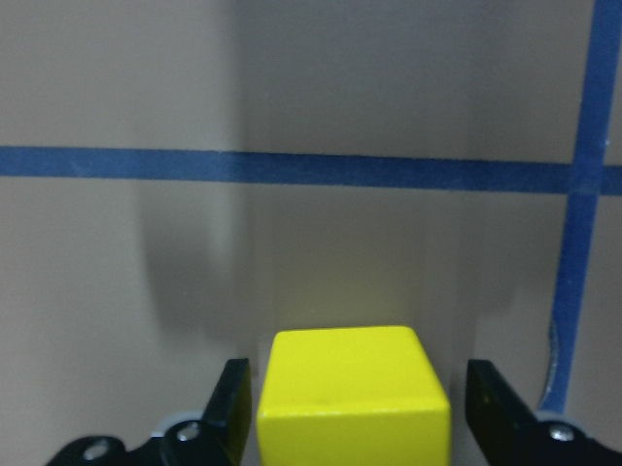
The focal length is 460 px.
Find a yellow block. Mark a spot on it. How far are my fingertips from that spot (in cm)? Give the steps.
Where the fingertips would meet: pixel (351, 342), depth ≈ 15.9 cm
Yellow block: pixel (353, 395), depth ≈ 12.3 cm
Ahead = object depth − fingertip depth = 12.3 − 15.9 = -3.6 cm
Right of the fingertips ≈ -0.2 cm
Down from the fingertips ≈ 0.6 cm
Distance = √(ahead² + right² + down²) = √((-3.6)² + (-0.2)² + 0.6²) = 3.7 cm
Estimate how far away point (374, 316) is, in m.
0.169
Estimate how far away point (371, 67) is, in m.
0.146
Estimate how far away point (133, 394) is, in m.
0.177
